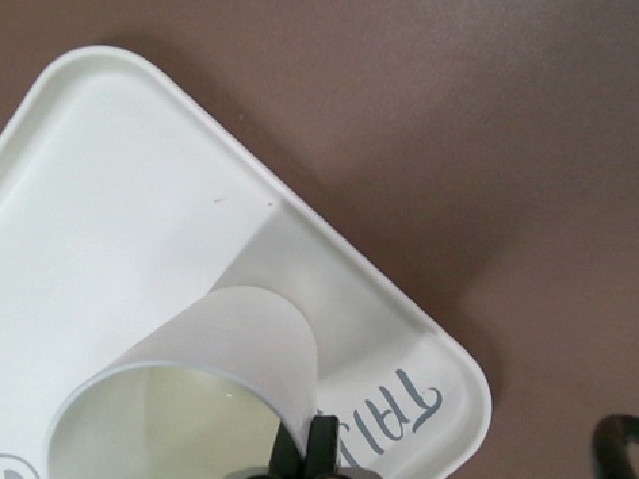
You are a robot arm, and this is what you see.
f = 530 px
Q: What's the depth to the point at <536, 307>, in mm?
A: 201 millimeters
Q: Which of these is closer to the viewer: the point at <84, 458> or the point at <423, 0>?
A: the point at <84, 458>
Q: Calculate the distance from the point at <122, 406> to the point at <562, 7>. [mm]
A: 200 millimeters
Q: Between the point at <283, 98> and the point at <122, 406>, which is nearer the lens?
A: the point at <122, 406>
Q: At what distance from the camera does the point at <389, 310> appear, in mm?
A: 208 millimeters
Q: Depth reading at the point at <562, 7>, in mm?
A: 178 millimeters
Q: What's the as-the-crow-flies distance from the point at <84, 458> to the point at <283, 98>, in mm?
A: 137 millimeters
